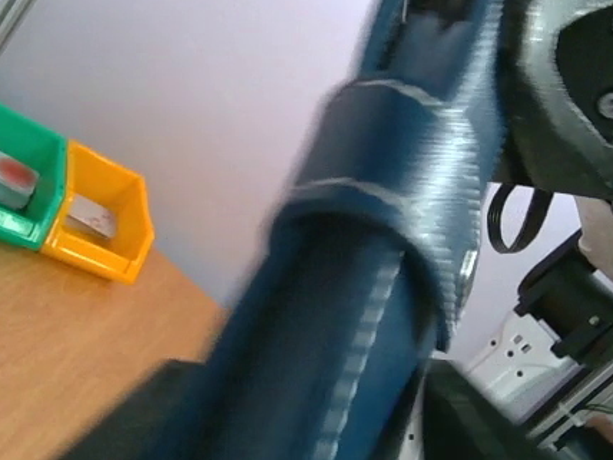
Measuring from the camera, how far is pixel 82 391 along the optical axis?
558 mm

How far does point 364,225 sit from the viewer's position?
0.061m

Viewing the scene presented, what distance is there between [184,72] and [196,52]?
35 mm

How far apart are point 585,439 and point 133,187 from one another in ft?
4.083

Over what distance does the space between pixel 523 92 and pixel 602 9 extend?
5.5 centimetres

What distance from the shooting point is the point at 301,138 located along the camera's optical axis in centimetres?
80.8

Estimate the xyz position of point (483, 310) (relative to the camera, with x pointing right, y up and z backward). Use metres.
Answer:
(0.257, -0.115, -0.824)

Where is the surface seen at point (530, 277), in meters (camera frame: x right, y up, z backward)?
(0.211, -0.044, -0.532)

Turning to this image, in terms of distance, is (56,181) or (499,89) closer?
(499,89)

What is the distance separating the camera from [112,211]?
0.787m

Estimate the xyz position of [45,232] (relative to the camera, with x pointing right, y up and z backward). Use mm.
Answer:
(-293, -3, -626)

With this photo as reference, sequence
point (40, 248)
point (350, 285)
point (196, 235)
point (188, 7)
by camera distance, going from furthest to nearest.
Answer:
point (196, 235), point (188, 7), point (40, 248), point (350, 285)

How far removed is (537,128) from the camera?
11.7 centimetres

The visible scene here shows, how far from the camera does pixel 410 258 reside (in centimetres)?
6.2

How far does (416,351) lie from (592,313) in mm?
484

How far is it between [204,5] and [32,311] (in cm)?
47.4

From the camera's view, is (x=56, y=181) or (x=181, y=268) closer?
(x=56, y=181)

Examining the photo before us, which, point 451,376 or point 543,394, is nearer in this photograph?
point 451,376

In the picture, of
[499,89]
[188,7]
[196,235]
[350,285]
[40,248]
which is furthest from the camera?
[196,235]

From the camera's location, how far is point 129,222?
750mm

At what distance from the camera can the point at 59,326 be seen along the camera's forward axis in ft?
1.967

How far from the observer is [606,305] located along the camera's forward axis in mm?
484
